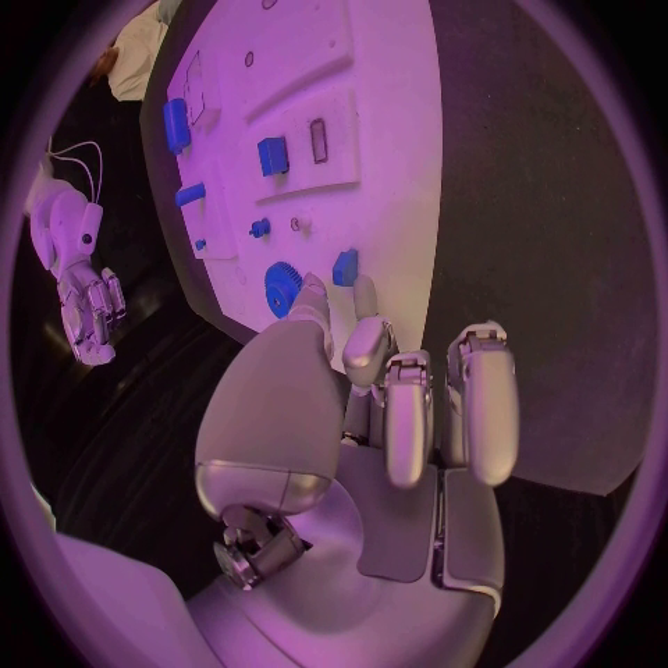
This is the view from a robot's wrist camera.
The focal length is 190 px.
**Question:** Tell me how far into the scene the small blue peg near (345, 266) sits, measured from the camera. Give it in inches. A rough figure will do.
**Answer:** roughly 5 inches

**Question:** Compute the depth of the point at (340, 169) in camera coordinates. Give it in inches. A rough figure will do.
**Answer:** roughly 4 inches

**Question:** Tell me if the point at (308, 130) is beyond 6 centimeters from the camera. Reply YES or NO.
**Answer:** YES

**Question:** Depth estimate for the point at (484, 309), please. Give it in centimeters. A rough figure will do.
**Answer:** roughly 11 centimeters

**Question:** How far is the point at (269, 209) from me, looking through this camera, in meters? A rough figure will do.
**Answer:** roughly 0.16 meters

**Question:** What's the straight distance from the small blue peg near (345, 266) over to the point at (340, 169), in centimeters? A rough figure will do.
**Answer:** roughly 5 centimeters

